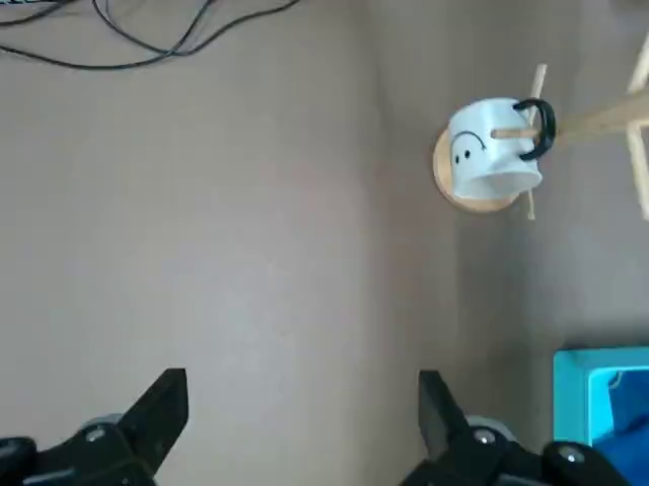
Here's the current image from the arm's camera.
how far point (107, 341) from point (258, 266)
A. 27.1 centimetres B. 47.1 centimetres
A
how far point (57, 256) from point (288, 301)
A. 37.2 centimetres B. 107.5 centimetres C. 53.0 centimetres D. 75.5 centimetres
A
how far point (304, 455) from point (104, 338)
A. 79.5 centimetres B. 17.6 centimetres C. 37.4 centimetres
C
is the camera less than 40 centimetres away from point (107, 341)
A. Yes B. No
B
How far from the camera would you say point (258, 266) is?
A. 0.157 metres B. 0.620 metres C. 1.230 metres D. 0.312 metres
B
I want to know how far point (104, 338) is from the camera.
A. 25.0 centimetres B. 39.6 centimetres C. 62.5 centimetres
C
